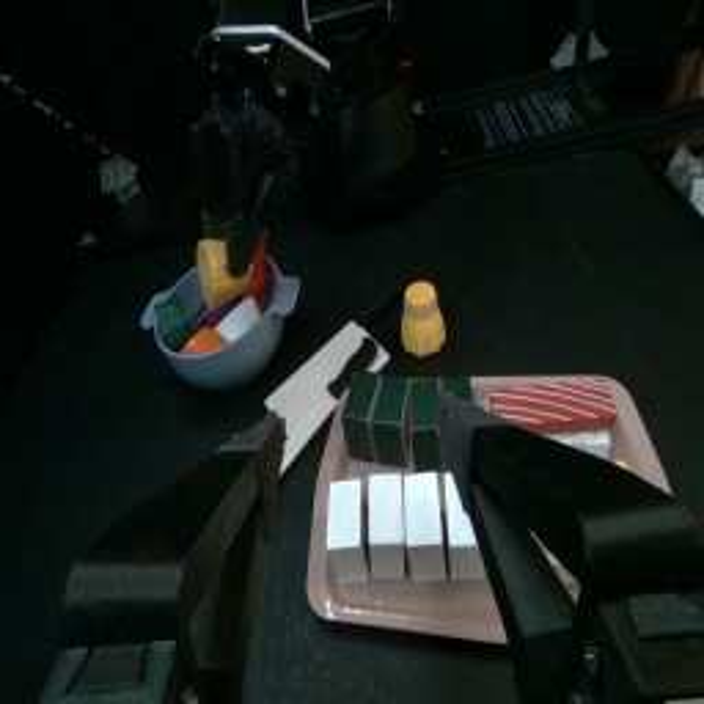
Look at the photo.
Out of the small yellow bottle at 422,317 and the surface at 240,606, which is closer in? the surface at 240,606
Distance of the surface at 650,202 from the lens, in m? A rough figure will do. 0.44 meters
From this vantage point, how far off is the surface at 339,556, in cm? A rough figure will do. 26 centimeters
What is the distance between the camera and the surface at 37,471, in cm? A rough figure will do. 41 centimeters
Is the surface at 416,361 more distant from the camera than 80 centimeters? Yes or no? no
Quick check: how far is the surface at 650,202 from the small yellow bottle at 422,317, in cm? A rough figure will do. 28 centimeters
